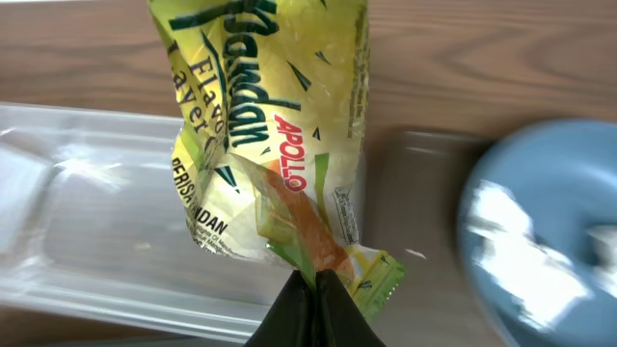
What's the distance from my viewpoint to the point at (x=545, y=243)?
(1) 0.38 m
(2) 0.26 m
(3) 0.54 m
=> 2
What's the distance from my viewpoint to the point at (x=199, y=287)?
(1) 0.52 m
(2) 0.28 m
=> 2
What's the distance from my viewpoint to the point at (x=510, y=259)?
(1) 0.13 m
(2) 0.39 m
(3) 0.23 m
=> 3
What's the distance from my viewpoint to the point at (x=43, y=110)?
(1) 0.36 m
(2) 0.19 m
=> 1
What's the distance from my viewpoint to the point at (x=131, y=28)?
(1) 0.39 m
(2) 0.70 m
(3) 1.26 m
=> 1
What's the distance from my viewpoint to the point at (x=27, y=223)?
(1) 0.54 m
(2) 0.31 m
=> 2
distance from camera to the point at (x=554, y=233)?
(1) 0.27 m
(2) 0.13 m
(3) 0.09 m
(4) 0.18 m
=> 1
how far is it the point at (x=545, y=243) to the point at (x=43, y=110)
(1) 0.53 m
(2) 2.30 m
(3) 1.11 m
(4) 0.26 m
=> 1
